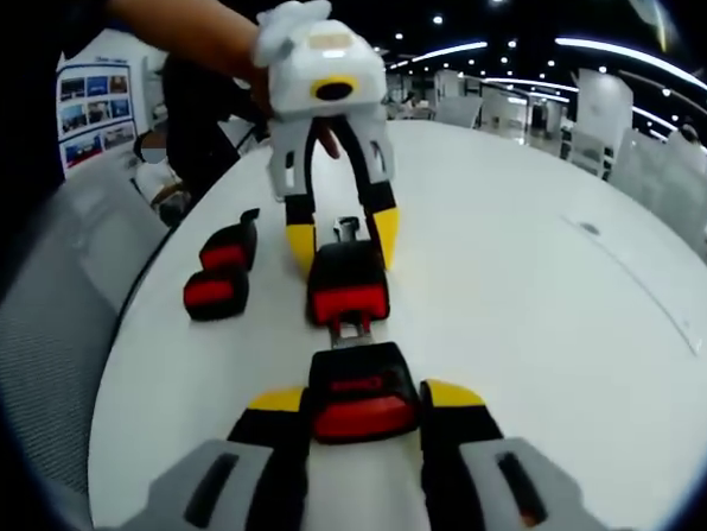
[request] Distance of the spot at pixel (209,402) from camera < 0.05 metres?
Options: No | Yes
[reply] No
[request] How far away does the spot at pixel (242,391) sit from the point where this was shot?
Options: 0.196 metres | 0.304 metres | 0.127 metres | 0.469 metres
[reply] 0.127 metres
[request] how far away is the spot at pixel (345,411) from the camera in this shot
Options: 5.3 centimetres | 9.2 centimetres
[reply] 9.2 centimetres
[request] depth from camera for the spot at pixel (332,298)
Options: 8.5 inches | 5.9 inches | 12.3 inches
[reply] 5.9 inches
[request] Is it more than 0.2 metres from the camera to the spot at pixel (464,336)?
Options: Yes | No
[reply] No
